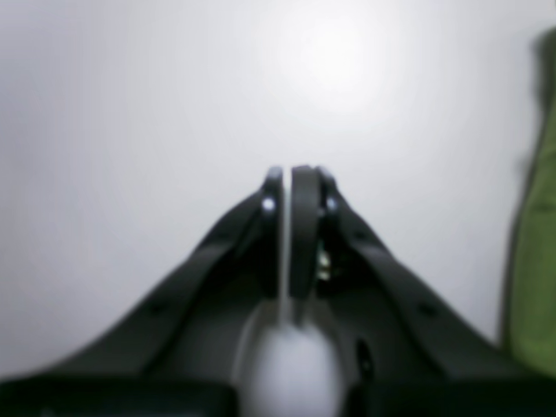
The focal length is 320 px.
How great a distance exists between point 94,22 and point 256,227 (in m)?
0.13

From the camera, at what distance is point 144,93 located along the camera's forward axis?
141 millimetres

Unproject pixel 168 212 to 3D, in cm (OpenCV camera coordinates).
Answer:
(-4.6, 0.2, 13.6)

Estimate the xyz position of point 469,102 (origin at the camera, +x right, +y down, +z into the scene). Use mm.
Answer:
(73, -41, 117)

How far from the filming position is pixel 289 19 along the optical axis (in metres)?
0.13

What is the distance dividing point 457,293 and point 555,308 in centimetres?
3.3

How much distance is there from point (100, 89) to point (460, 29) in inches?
6.04

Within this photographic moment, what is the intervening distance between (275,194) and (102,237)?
0.290 feet

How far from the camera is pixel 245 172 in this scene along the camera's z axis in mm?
131

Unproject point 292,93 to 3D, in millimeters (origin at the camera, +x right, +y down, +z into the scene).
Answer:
(6, -47, 130)

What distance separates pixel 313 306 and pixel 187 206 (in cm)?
6.6

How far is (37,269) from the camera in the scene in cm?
14.6

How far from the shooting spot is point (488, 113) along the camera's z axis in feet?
0.38

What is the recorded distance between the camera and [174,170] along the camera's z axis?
0.14 m

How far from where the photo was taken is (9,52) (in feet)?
0.51

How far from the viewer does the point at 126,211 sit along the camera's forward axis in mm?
139

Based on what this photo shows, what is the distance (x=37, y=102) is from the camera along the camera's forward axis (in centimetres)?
15.1

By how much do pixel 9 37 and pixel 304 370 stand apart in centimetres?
20.5
